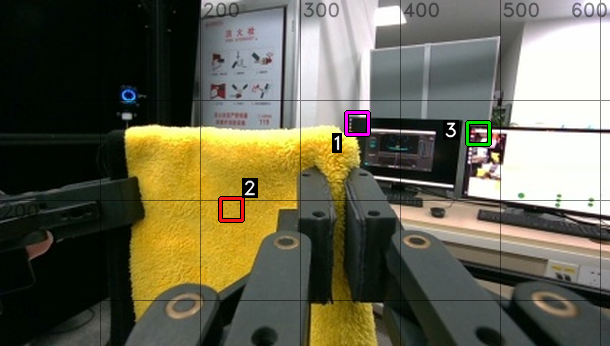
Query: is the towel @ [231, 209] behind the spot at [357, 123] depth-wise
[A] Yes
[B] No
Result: [B] No
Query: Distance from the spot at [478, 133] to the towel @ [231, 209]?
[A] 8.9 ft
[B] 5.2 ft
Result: [B] 5.2 ft
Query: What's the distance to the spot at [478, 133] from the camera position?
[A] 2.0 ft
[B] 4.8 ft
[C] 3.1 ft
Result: [B] 4.8 ft
